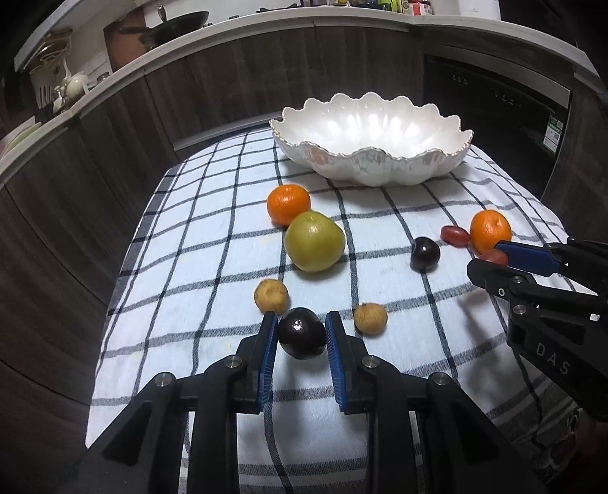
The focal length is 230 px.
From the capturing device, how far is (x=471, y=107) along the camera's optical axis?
1.491 feet

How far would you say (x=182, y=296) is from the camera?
19.7 centimetres

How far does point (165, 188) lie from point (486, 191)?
19.27 inches

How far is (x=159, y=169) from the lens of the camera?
0.752 meters

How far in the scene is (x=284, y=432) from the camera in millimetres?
117

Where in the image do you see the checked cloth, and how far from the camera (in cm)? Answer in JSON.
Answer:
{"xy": [213, 236], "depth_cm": 24.3}

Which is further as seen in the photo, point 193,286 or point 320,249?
point 193,286

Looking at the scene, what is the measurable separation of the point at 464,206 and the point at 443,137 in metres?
0.137

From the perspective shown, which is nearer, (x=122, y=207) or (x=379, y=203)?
(x=379, y=203)

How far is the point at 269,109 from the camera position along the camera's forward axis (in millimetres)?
690

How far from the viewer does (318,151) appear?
0.211 m

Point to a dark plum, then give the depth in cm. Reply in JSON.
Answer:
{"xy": [301, 333], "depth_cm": 11.2}

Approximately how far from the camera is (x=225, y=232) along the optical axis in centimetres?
24.5

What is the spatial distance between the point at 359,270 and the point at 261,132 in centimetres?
38.6

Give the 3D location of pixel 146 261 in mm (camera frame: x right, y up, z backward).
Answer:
(-184, -2, -234)

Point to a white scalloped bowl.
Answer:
(370, 146)

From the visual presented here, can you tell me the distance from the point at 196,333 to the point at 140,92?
2.796ft

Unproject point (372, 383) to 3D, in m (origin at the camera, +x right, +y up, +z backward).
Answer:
(0.023, -0.041, -0.066)

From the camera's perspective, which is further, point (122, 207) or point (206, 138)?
point (122, 207)

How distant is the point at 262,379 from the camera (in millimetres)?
68
